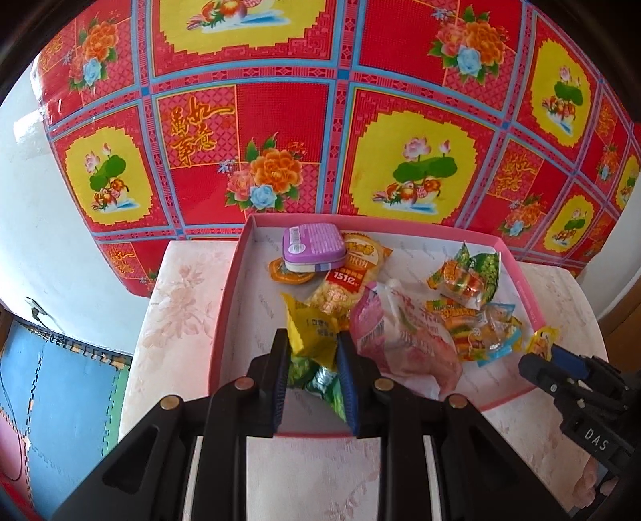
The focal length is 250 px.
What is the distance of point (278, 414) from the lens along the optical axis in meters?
0.075

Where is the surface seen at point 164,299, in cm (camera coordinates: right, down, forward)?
(-12.4, 2.2, 18.1)

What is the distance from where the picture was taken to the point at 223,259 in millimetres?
216

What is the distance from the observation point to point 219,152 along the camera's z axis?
16.8cm

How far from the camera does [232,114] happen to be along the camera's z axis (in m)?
0.145

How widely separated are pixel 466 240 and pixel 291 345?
231mm

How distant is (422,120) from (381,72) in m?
0.049

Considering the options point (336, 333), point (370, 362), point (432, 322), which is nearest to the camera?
point (370, 362)

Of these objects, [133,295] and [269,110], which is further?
[133,295]

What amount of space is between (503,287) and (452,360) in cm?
16.3

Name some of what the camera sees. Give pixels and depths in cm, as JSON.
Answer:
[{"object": "yellow snack packet", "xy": [310, 330], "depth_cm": 10.7}, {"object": "red patterned cloth", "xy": [280, 120], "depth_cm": 15.2}, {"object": "green wrapper", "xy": [320, 380], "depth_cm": 12.2}, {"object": "pink box", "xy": [228, 289], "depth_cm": 16.2}, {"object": "purple tin", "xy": [315, 247], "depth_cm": 17.8}, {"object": "orange corn snack bag", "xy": [348, 276], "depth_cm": 18.2}]

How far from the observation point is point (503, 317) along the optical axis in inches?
6.03

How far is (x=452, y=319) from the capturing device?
16.3 centimetres

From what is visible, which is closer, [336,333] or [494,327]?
[336,333]

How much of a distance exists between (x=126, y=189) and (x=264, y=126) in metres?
0.150

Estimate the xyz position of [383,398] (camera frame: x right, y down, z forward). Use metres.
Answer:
(0.024, 0.042, 0.071)

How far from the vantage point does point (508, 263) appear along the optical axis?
20.9cm

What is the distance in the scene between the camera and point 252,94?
13.5 cm
